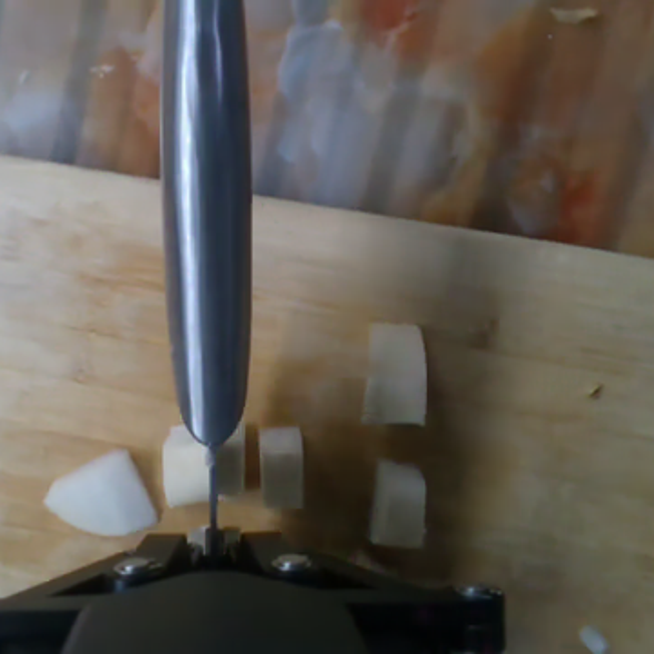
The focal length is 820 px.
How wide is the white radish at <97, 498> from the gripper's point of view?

1.3 inches

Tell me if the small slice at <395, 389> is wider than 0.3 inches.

yes

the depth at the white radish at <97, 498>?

12.1 inches

